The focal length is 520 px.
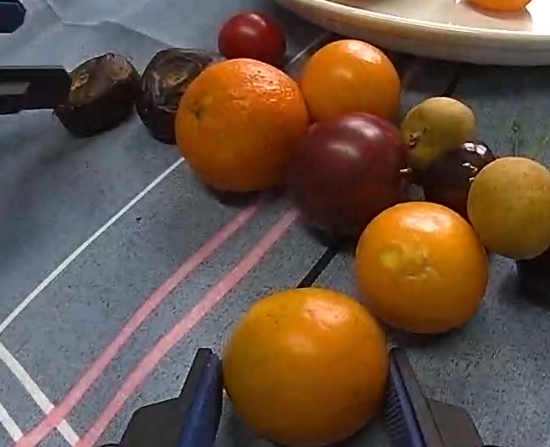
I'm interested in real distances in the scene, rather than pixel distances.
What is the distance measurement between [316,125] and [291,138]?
1.1cm

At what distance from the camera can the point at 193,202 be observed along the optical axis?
0.594 ft

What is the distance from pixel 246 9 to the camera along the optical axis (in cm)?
26.2

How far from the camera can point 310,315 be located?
11.1cm

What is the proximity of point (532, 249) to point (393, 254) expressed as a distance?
36 millimetres

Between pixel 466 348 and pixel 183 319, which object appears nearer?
pixel 466 348

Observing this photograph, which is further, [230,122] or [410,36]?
[410,36]

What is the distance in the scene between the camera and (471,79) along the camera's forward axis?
20.0 cm

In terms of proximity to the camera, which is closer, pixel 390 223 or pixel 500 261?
pixel 390 223

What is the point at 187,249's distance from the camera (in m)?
0.169

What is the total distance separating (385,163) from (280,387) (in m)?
0.069

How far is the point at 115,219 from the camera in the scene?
18.1 cm

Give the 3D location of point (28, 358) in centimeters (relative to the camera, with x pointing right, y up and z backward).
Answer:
(-8.0, -4.3, -14.9)

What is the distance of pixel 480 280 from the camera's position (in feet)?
0.397

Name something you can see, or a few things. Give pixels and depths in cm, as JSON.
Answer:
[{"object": "small yellow-orange fruit", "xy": [304, 366], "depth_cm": 10.6}]

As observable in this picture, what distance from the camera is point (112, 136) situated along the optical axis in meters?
0.214

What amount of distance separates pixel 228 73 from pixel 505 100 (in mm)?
111

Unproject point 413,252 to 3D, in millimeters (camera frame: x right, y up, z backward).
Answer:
(33, -7, -119)
